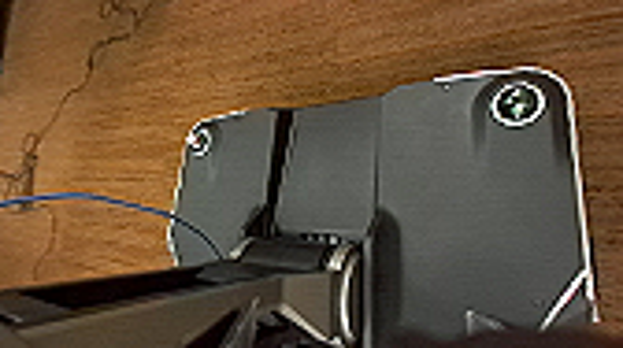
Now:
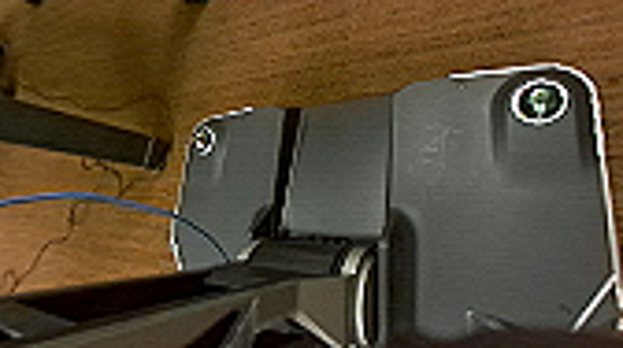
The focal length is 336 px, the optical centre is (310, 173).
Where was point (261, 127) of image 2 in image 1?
[254, 130]
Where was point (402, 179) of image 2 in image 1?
[387, 179]
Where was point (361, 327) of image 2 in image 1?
[346, 320]
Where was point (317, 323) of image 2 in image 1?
[302, 316]
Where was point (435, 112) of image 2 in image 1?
[419, 114]
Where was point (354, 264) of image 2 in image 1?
[339, 261]
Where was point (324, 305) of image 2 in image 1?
[309, 300]
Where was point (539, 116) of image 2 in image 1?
[517, 118]
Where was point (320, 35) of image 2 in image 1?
[313, 36]
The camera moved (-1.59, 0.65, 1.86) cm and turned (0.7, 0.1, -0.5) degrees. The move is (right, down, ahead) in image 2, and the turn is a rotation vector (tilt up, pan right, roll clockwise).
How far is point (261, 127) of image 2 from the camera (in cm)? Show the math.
Match in image 1: (254, 130)
Lens distortion: small
With the camera's turn undone = (254, 130) rotated by (-0.7, -0.1, 0.5) degrees = (254, 134)
Shift in x = 254 − 261 = -7 px, too small to triangulate
Depth ≈ 60.8 cm
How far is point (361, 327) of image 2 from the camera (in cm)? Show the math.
Match in image 1: (346, 320)
Lens distortion: small
With the camera's turn undone = (346, 320) rotated by (-0.7, -0.1, 0.5) degrees = (344, 325)
Shift in x = 344 − 361 = -17 px
Pixels from centre = 344 − 310 = 34 px
Depth = (focal length × move right − pixels from centre × move ahead) ÷ shift = (336 × (-1.59) − 34 × 1.86) ÷ (-17) = (-534.24 − 63.24) ÷ (-17) = -597.48 ÷ (-17) = 35.1 cm
